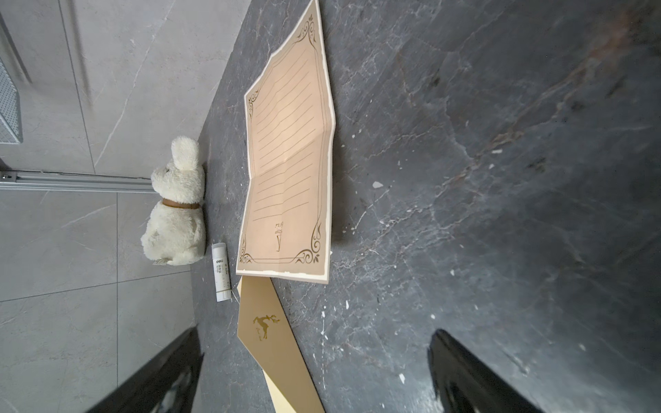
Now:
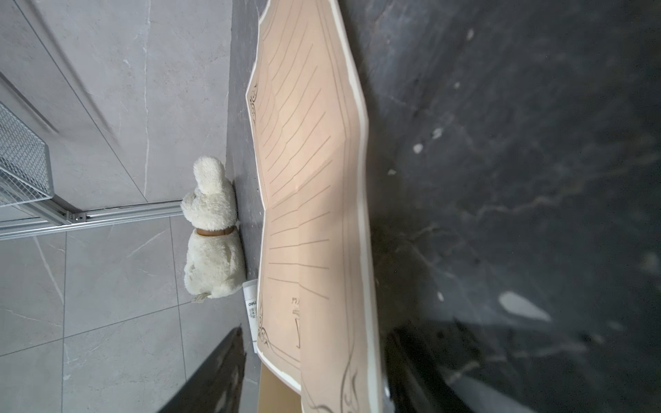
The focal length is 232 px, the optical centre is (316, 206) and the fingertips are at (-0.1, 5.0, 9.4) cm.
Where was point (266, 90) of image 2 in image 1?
[268, 96]
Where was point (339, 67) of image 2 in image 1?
[324, 97]
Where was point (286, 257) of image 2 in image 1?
[272, 202]
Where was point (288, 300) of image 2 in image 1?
[272, 227]
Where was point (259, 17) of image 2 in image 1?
[270, 51]
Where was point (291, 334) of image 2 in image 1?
[272, 246]
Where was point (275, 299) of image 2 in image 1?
[260, 230]
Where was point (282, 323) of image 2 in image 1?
[265, 242]
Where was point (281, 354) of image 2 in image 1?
[263, 260]
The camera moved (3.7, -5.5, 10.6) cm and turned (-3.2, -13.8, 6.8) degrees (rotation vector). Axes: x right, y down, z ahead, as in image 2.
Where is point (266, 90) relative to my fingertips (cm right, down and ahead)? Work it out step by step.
In image 1: (268, 96)
Lens distortion: small
Without the rotation = (268, 96) rotated by (3.2, 13.8, -6.8) degrees = (311, 86)
Parallax in x = 311 - 266 = 45 px
Pixels from centre = 311 - 316 = -5 px
Depth = (focal length × move right - pixels from centre × move ahead) / parallax = (232 × 3.7 - (-5) × 10.6) / 45 = (858.4 - (-53)) / 45 = 911.4 / 45 = 20.3 cm
Right of the camera ≈ -4.3 cm
Down from the camera ≈ -9.5 cm
Offset = (right, down, depth) - fingertips = (-4.3, -9.5, 20.3) - (-0.1, 5.0, 9.4) = (-4.2, -14.5, 10.9) cm
Is that point where the fingertips would close? no
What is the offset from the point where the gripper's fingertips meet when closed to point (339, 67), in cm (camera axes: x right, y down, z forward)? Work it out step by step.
In image 1: (324, 97)
Lens distortion: small
Without the rotation = (324, 97) rotated by (3.2, 13.8, -6.8) degrees = (368, 73)
Parallax in x = 368 - 339 = 29 px
Pixels from centre = 368 - 316 = 52 px
Depth = (focal length × move right - pixels from centre × move ahead) / parallax = (232 × 3.7 - 52 × 10.6) / 29 = (858.4 - 551.2) / 29 = 307.2 / 29 = 10.6 cm
Right of the camera ≈ 1.1 cm
Down from the camera ≈ -6.0 cm
Offset = (right, down, depth) - fingertips = (1.1, -6.0, 10.6) - (-0.1, 5.0, 9.4) = (1.2, -11.0, 1.2) cm
Is that point where the fingertips would close? no
